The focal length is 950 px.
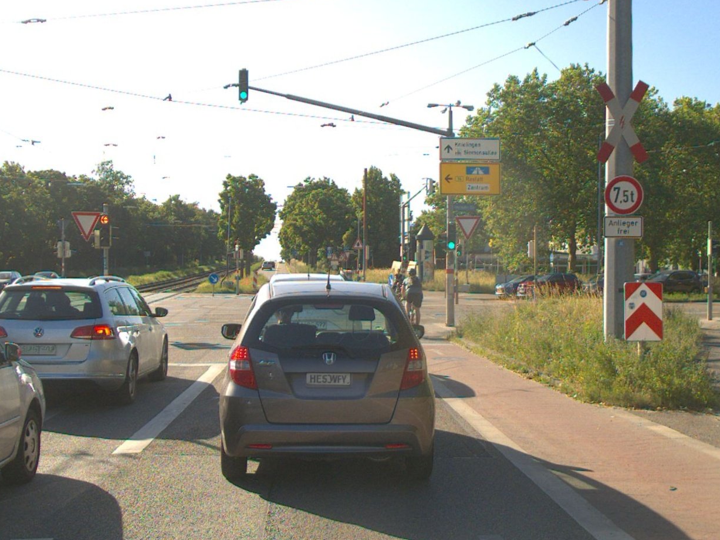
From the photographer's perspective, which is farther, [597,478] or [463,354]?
[463,354]

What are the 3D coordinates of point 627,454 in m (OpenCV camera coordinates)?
(2.43, 1.60, 8.66)

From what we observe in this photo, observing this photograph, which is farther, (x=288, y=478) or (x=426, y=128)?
(x=426, y=128)

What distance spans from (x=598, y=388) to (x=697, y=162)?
240 ft

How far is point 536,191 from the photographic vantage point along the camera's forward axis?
247 ft

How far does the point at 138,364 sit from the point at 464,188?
768 inches

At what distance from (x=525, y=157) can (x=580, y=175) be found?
548 centimetres

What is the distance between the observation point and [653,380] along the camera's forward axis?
1232 centimetres

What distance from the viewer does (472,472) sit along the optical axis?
7719mm

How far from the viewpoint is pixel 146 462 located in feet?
26.0

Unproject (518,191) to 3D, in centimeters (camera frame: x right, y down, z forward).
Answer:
(1255, -591, 7532)

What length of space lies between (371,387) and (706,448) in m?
3.98

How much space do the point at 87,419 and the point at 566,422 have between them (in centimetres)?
524

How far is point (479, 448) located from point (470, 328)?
13621 millimetres

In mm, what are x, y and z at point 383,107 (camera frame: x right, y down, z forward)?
(589, -3865, 23717)

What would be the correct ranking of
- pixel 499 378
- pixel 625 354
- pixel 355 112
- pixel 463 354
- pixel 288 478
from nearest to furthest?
pixel 288 478 → pixel 625 354 → pixel 499 378 → pixel 463 354 → pixel 355 112

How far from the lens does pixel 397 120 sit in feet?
96.4

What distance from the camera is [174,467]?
303 inches

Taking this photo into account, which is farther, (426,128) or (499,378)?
(426,128)

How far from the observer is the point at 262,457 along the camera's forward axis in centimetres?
683

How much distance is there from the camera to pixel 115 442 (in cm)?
884

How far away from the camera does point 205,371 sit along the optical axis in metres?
15.5

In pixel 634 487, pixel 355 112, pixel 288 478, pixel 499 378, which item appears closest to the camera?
pixel 288 478
